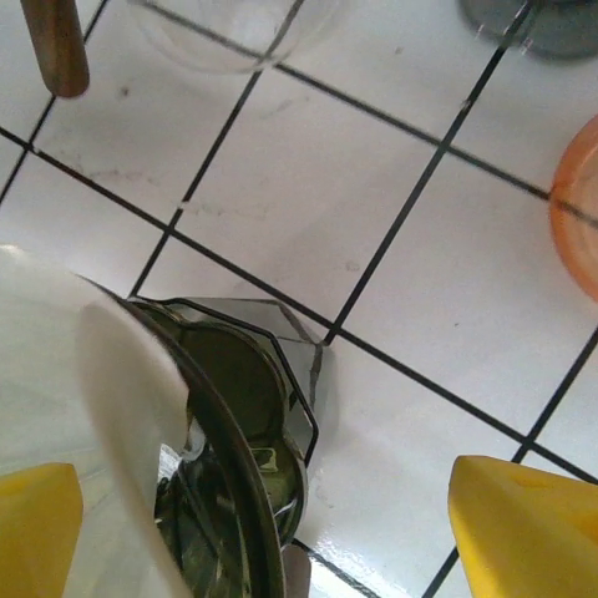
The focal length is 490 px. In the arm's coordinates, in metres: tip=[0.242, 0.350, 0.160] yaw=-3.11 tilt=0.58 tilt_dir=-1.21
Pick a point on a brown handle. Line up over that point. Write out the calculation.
Brown handle: pixel (56, 47)
Where the gripper would land: (297, 435)
Gap right in the image ≈ -0.101 m
Gap up in the image ≈ 0.153 m
Image right, in the arm's axes = (cos(yaw), sin(yaw)) = (cos(-3.11), sin(-3.11)) = (-1.000, -0.032)
Image up, in the arm's axes = (-sin(yaw), cos(yaw)) = (0.032, -1.000)
Move = gap right · image right + gap up · image up = -0.101 · (-1.000, -0.032) + 0.153 · (0.032, -1.000) = (0.106, -0.150) m
Target = tip + move = (0.242, 0.350) + (0.106, -0.150) = (0.348, 0.200) m
Distance to move = √(0.106² + (-0.150)²) = 0.184 m
Already lined up (within 0.02 m)? 0.184 ≥ 0.02, so no
